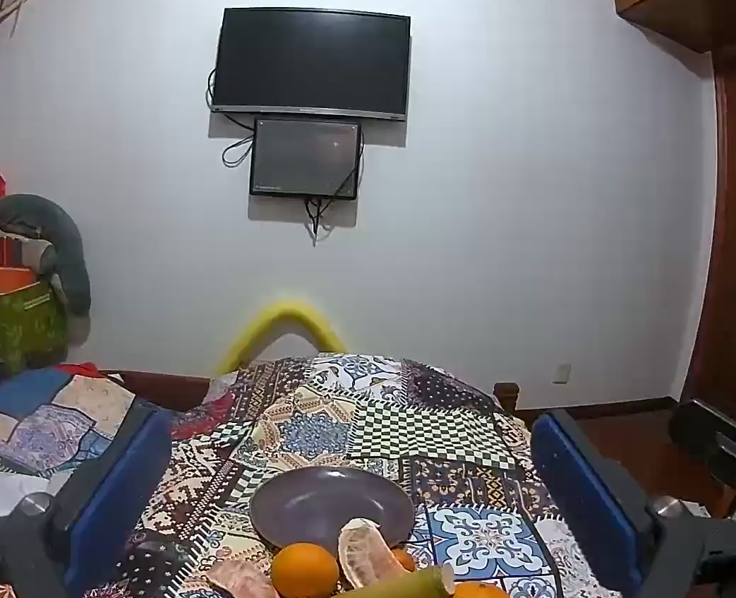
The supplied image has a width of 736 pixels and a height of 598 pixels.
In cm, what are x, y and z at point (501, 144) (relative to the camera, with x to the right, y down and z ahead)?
(54.4, -62.2, 162.5)

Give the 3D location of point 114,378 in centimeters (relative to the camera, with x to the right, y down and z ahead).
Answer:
(-69.2, 22.1, 103.3)

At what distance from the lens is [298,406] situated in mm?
739

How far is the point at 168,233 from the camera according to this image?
1561mm

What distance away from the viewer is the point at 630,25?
5.066ft

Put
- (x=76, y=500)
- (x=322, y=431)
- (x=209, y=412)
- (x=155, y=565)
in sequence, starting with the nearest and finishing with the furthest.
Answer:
1. (x=76, y=500)
2. (x=155, y=565)
3. (x=322, y=431)
4. (x=209, y=412)

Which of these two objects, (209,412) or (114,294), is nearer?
(209,412)

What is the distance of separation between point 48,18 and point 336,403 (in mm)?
2107

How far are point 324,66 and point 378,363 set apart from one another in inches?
44.28

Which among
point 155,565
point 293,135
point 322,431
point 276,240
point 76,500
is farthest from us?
point 276,240

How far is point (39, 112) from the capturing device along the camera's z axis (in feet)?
4.49

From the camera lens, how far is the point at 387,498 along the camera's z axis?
509 mm

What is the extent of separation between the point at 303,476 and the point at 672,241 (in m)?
2.14

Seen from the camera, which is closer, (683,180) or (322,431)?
(322,431)

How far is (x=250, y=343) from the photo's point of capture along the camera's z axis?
166.9cm

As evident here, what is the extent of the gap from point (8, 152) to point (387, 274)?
1816 millimetres

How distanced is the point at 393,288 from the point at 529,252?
0.60 metres

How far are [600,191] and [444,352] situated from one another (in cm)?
101.1

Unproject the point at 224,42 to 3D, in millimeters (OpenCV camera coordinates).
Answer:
(-535, -963, 1365)

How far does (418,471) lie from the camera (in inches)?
22.66

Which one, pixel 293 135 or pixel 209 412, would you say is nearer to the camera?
pixel 209 412

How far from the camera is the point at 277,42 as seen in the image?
1.39 metres

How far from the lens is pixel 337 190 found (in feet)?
5.02
